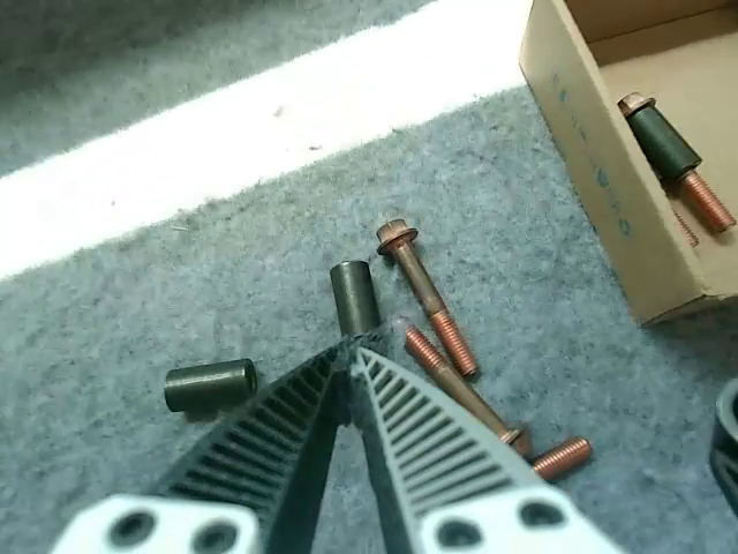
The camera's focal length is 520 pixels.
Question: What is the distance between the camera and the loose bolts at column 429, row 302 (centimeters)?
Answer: roughly 22.5cm

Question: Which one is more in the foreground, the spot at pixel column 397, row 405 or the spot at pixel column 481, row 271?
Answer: the spot at pixel column 397, row 405

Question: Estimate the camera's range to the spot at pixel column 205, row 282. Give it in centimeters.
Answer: roughly 24.2cm

